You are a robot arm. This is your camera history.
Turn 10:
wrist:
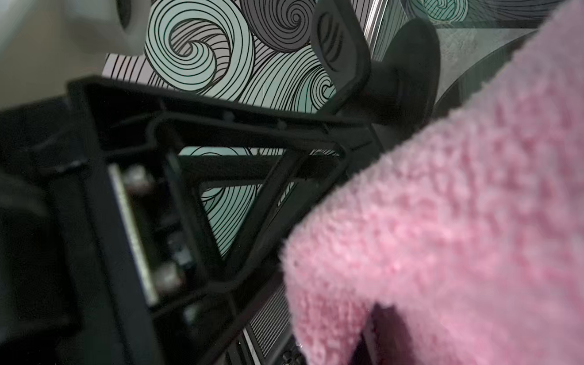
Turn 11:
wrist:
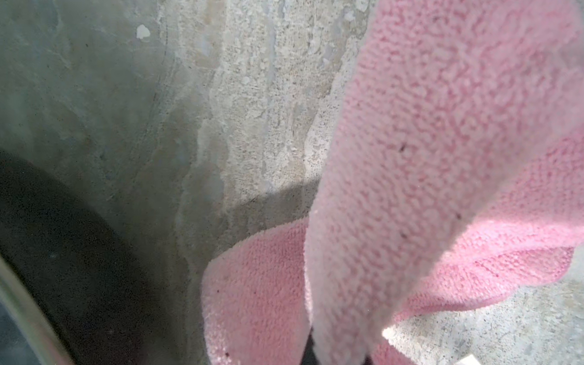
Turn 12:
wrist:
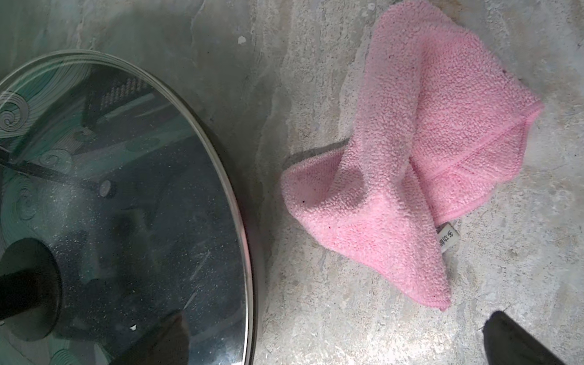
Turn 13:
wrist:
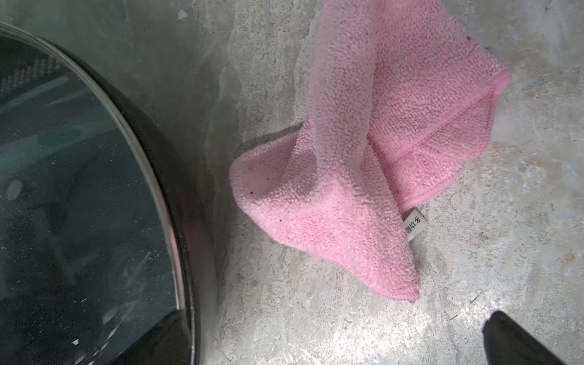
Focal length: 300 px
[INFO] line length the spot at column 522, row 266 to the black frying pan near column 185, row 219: 21.1 cm.
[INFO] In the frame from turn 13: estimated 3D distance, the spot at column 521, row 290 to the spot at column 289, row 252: 16.0 cm.
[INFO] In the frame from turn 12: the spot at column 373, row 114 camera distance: 17.9 cm.
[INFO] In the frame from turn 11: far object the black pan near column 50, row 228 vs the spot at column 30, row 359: The black pan near column 50, row 228.
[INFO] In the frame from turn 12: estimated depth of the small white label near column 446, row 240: 21.2 cm.
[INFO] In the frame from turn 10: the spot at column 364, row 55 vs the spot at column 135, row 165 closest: The spot at column 135, row 165.
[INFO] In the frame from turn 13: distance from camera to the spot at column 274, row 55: 22.6 cm.
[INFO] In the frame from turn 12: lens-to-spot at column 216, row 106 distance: 29.3 cm.
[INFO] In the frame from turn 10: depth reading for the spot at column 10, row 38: 8.5 cm.
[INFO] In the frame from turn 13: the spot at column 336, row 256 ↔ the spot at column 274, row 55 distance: 14.5 cm.
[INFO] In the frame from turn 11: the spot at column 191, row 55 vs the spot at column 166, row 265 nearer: The spot at column 191, row 55.
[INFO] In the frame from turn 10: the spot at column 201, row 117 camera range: 7.9 cm.
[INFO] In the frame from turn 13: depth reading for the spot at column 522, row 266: 18.0 cm.
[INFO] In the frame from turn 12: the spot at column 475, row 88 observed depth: 17.7 cm.
